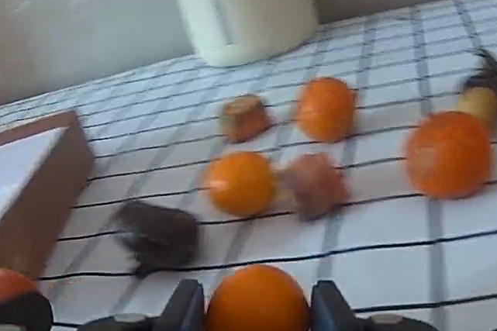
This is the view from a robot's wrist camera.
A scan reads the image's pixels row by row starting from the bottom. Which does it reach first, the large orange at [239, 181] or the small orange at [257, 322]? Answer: The small orange.
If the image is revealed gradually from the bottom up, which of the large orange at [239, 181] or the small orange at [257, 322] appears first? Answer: The small orange.
